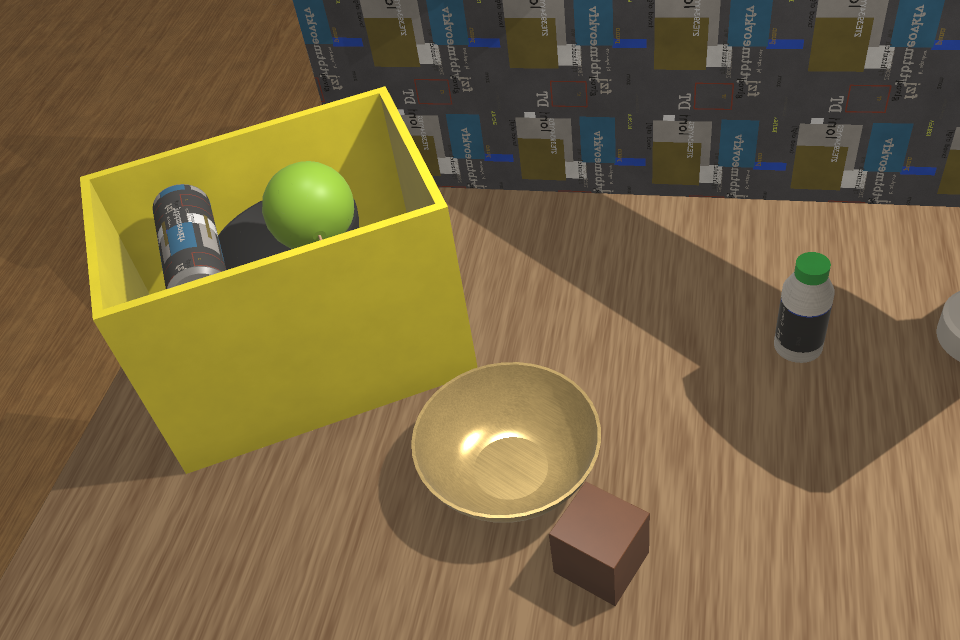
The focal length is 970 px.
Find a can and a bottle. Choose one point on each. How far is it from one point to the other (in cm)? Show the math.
Can: pixel (186, 235), depth: about 85.2 cm
Bottle: pixel (805, 309), depth: about 88.5 cm
Gap in the image plane: about 55.7 cm
Depth gap = 88.5 - 85.2 = 3.3 cm
Total distance = sqrt(gap in the image plane^2 + depth gap^2) = sqrt(55.7^2 + 3.3^2) = 55.8 cm
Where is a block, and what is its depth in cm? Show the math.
Position in the image: (600, 542)
Opposite edges: (576, 583), (622, 500)
Size in the image = sqrt((622 - 576)^2 + (583 - 500)^2) = 95 px
Real size: about 8.0 cm
Distance from the camera = focal length * real size / size in the image = 970 * 8.0 / 95 = 81.7 cm
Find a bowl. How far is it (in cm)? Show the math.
Position in the image: (506, 441)
Opposite edges: (445, 502), (568, 378)
Size in the image = sqrt((568 - 445)^2 + (502 - 378)^2) = 175 px
Real size: about 16.0 cm
Distance from the camera = focal length * real size / size in the image = 970 * 16.0 / 175 = 88.7 cm
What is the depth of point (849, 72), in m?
1.337
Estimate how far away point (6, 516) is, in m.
2.017
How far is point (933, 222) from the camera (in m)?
1.045
